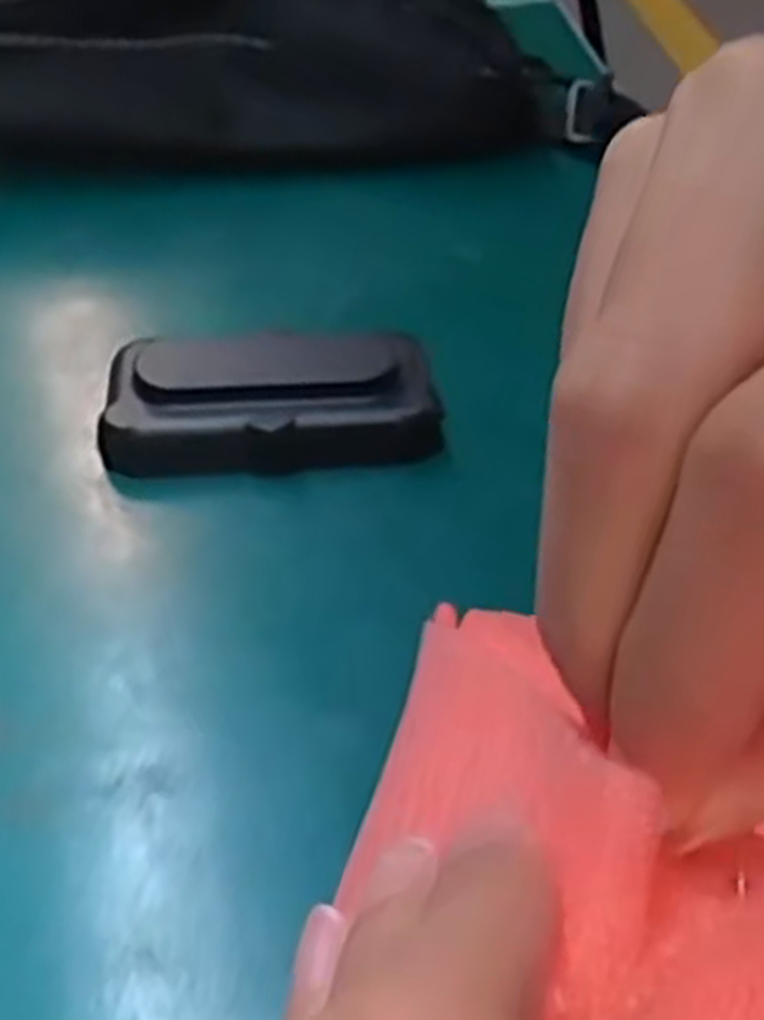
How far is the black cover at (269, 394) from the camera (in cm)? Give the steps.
Edge pixels: (100, 416), (443, 412)
Physical size ≈ 11.4 cm
Size in the image = √((443 - 100)² + (416 - 412)²) = 343 px
Focal length ≈ 1210 px
Distance = focal length · physical size / size in the image = 1210 · 11.4 / 343 = 40.2 cm
